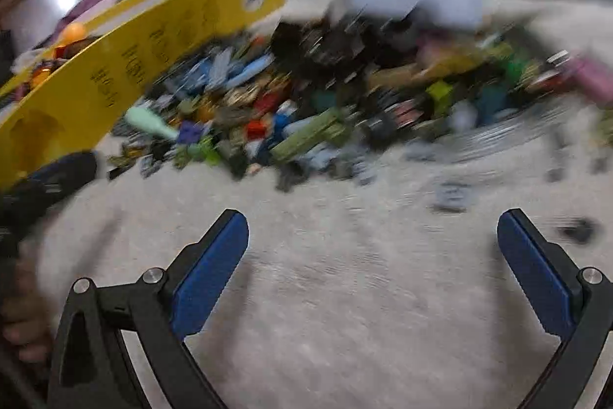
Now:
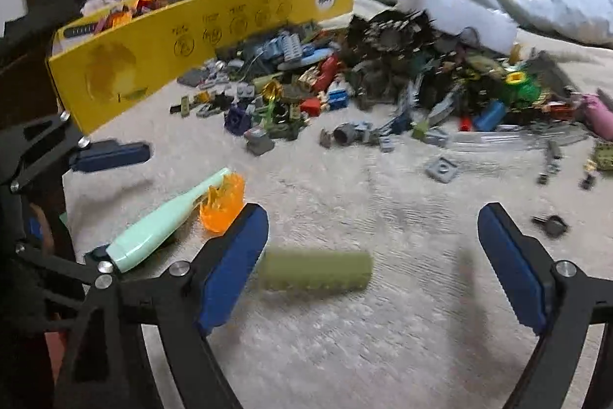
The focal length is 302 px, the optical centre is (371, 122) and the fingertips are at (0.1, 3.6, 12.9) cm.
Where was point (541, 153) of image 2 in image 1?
[542, 141]
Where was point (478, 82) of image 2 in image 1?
[455, 73]
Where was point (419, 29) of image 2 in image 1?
[365, 28]
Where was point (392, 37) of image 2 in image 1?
[338, 42]
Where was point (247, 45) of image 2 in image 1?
[174, 74]
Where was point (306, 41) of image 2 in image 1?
[239, 54]
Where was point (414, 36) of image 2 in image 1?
[363, 37]
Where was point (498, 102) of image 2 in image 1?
[481, 91]
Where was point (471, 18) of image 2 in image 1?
out of view
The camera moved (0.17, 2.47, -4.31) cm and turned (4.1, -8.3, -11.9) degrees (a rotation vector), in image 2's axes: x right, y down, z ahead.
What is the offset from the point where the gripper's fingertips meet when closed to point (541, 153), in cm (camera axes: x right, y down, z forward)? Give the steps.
Same point in image 1: (542, 141)
Lens distortion: large, but it has little effect on this depth
Corrected for the turn = (542, 141) rotated by (-4.1, 8.3, 11.9) degrees = (597, 210)
Shift in y = 210 − 153 = 57 px
Pixels from centre = 210 − 122 = 88 px
Depth = (focal length × move down − pixels from centre × move ahead) ÷ shift = (302 × 2.47 − 88 × (-4.31)) ÷ 57 = (745.94 − (-379.28)) ÷ 57 = 1125.22 ÷ 57 = 19.7 cm
Right of the camera ≈ 12.5 cm
Down from the camera ≈ 2.2 cm
From the fingertips = (right, down, depth) − fingertips = (12.5, 2.2, 19.7) − (0.1, 3.6, 12.9) = (12.4, -1.4, 6.8) cm
Between the fingers? no
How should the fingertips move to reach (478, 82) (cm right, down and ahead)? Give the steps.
Same point in image 1: (455, 73)
Lens distortion: too large to triangulate
Estimated depth ≈ 22.7 cm
Right of the camera ≈ 8.4 cm
Down from the camera ≈ -3.2 cm
From the fingertips = (right, down, depth) − fingertips = (8.4, -3.2, 22.7) − (0.1, 3.6, 12.9) = (8.3, -6.8, 9.8) cm
Between the fingers? no
